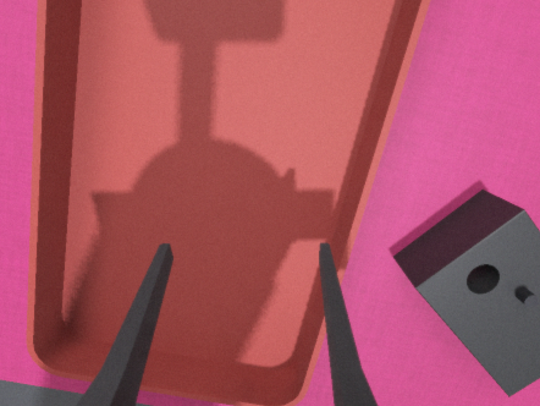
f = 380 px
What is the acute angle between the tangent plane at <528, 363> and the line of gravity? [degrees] 90
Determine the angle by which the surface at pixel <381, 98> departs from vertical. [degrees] 0
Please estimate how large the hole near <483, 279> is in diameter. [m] 0.014
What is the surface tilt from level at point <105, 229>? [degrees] 0
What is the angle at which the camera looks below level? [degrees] 73
